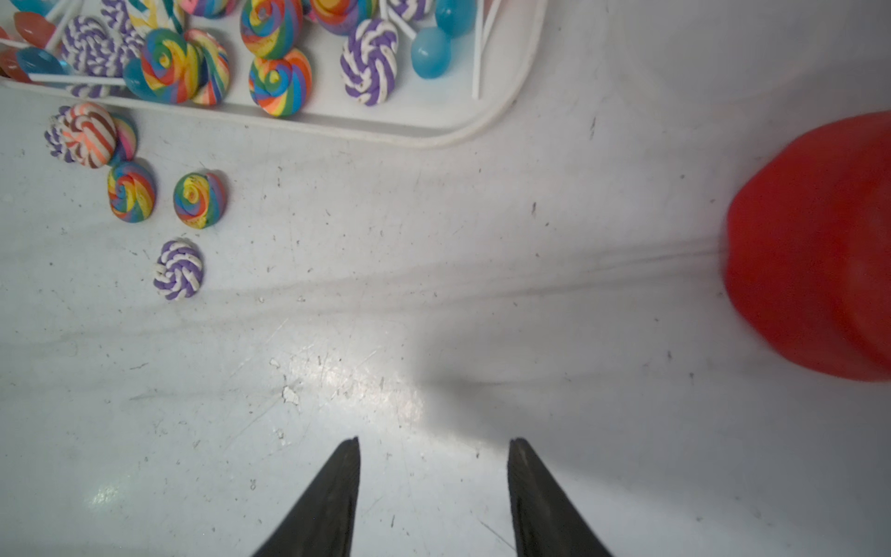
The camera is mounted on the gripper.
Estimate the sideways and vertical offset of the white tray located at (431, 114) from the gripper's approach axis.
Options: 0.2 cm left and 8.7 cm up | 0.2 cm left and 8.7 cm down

0.2 cm left and 8.7 cm up

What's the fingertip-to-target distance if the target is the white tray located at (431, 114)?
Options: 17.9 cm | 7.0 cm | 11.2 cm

11.2 cm

